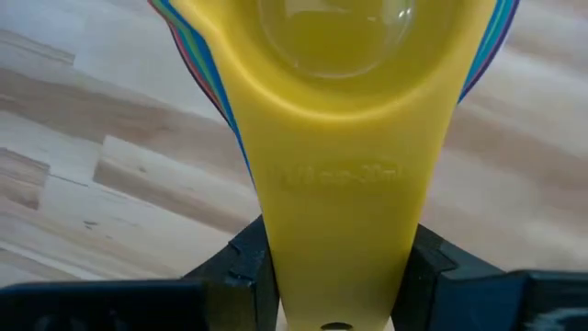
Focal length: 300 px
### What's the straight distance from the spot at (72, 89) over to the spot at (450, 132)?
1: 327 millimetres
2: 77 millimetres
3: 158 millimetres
1

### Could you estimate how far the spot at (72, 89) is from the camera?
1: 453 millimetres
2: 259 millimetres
2

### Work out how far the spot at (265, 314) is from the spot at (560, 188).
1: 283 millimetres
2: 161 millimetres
1

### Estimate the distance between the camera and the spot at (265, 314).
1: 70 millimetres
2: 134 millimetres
1

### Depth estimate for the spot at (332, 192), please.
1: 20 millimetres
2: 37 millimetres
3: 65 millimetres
3

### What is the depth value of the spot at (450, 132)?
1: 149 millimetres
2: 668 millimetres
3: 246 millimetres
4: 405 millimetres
3

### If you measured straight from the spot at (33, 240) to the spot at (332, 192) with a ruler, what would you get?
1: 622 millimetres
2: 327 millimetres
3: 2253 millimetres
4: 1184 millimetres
2

